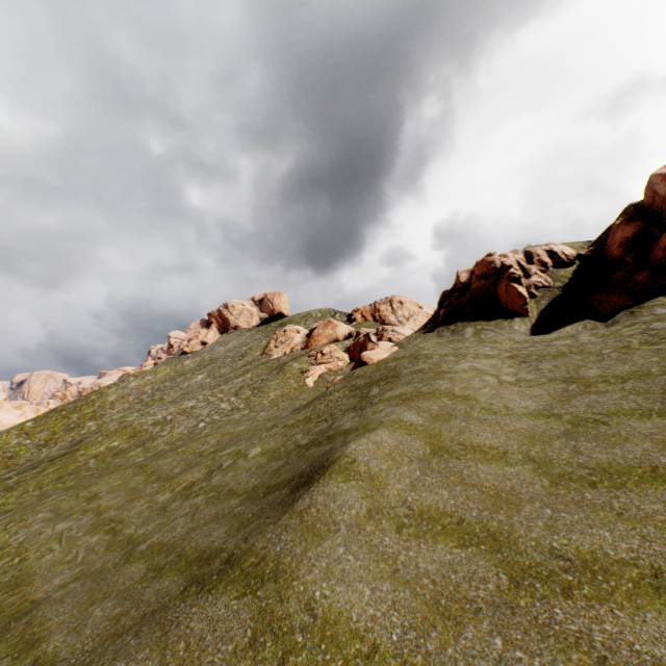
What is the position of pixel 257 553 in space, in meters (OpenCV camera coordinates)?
(-1.64, 4.78, 7.23)

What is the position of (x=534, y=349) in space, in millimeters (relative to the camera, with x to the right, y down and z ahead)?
(10828, 867, 17906)

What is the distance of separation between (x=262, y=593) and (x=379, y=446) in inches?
198

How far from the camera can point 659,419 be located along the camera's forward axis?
8805mm

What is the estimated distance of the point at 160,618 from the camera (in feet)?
21.7

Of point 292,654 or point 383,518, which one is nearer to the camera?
point 292,654

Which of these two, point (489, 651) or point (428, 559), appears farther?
point (428, 559)

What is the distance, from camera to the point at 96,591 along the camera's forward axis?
31.5ft

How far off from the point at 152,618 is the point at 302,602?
3.51m

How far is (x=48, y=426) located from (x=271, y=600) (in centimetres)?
7031

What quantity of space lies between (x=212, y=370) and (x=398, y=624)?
68.4 m

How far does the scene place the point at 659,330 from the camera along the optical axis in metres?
14.6

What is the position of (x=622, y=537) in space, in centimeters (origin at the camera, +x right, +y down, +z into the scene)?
(494, 349, 568)

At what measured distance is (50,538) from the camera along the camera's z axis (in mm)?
15547

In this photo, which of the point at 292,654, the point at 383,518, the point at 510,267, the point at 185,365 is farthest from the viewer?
the point at 185,365

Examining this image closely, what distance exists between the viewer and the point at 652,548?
17.4 feet

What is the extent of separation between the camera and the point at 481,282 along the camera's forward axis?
26.0 metres

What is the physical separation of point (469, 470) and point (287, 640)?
5.67 meters

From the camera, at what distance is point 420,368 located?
1862 cm

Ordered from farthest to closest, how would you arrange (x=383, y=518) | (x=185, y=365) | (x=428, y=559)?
(x=185, y=365), (x=383, y=518), (x=428, y=559)

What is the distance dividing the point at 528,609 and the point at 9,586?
696 inches

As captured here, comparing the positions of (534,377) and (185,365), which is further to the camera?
(185,365)

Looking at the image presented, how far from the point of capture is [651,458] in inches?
294
